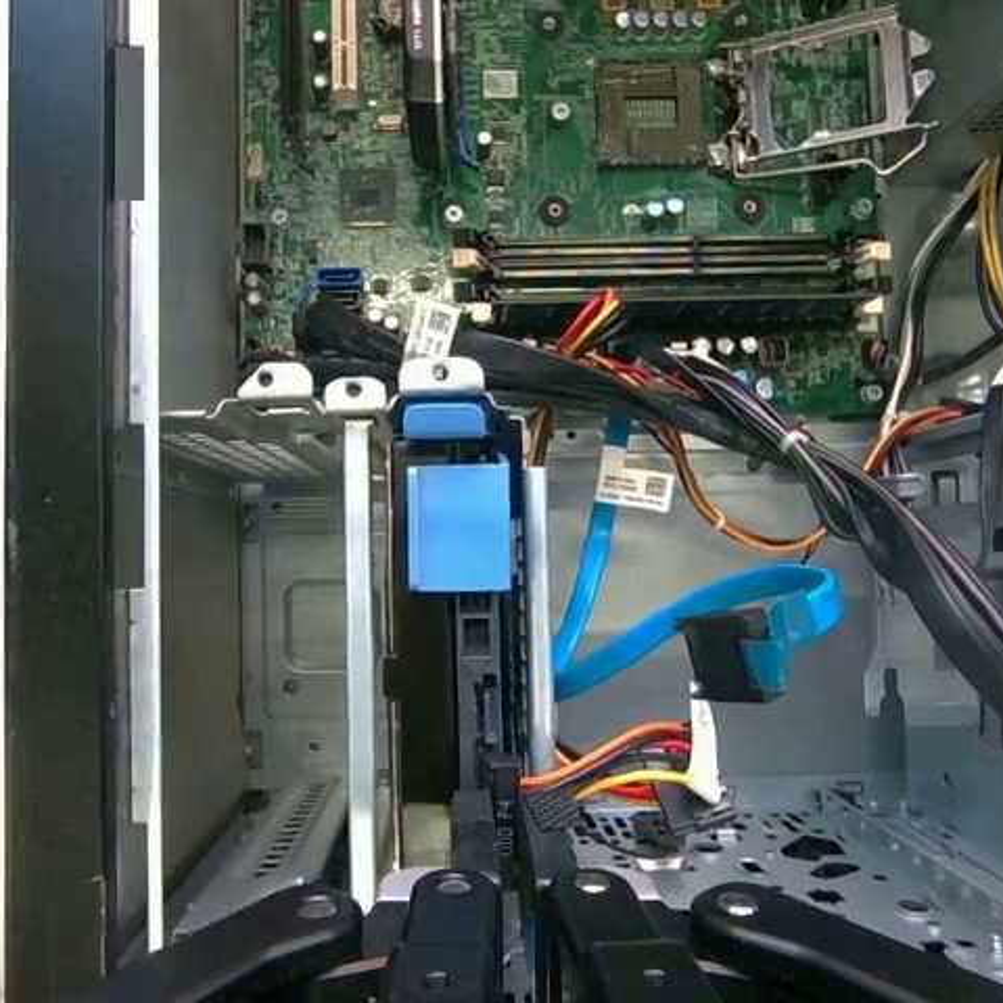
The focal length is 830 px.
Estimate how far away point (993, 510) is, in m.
0.24
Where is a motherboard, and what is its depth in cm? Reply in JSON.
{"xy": [498, 157], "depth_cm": 31.9}
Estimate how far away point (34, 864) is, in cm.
15.0
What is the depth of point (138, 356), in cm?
16.2
